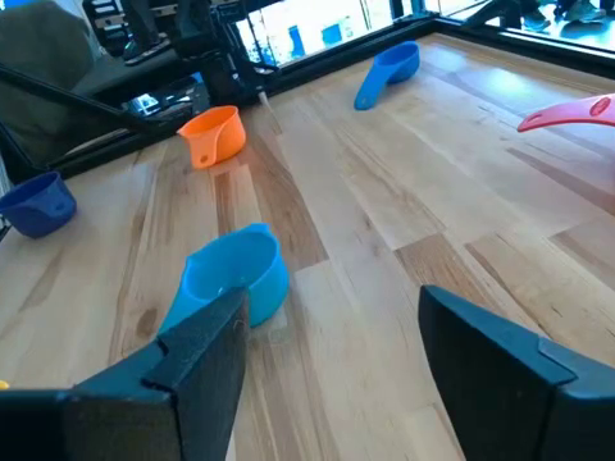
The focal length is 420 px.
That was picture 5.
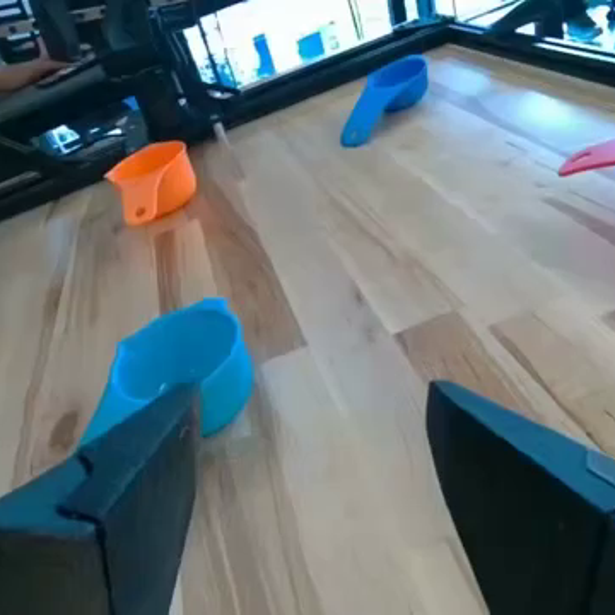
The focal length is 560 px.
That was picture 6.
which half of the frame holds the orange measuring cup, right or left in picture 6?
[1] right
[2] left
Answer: [2] left
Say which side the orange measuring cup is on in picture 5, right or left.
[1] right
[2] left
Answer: [2] left
